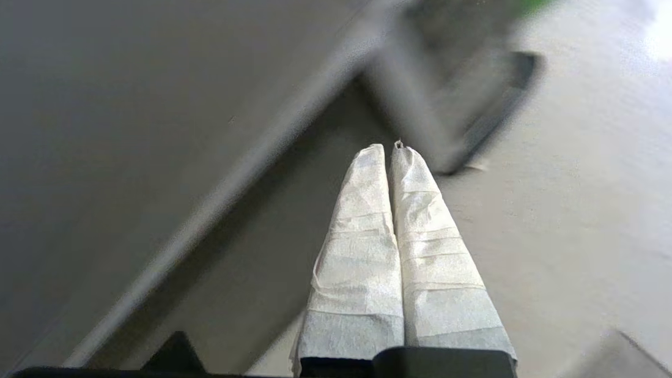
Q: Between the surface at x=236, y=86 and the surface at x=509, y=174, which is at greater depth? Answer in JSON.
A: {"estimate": "surface at x=509, y=174"}
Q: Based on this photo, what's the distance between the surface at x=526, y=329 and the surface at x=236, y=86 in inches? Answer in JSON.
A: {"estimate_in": 13.8}
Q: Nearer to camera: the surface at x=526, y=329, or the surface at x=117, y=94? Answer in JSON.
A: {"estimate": "surface at x=117, y=94"}
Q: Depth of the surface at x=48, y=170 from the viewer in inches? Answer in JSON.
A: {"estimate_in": 11.6}
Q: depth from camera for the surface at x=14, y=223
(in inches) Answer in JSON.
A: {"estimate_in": 11.8}
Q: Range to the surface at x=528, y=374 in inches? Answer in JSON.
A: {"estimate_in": 14.9}
